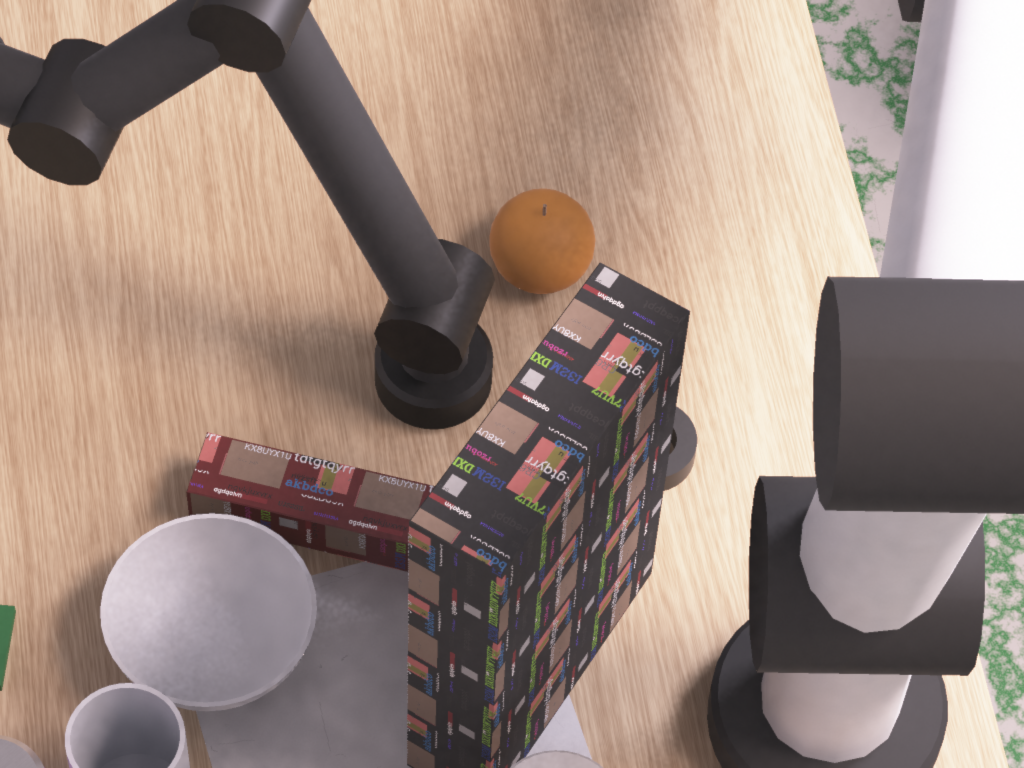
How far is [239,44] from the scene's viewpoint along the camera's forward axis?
180.3 cm

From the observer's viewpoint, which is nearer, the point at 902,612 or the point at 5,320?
the point at 902,612

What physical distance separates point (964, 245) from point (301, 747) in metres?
0.614

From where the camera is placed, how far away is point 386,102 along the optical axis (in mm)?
2221

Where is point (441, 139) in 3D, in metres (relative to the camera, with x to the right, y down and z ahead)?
(-0.048, -0.166, 2.206)

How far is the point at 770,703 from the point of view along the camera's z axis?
1.936 metres

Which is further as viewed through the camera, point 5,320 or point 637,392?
point 5,320

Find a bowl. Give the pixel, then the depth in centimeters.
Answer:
[209,611], 201.4 centimeters

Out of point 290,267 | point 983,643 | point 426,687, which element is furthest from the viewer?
point 983,643

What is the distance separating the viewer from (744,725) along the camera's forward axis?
1953mm

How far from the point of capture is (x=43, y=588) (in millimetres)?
2024

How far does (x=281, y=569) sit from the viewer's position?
2005mm

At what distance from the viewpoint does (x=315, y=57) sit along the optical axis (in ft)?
6.019

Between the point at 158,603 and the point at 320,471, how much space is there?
129 mm

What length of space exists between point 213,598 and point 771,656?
399mm

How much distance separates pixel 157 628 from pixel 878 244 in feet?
4.525

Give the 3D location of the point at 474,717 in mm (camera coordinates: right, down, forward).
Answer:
(-21, 190, 1854)

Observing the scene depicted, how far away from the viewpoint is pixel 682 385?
2.113 meters
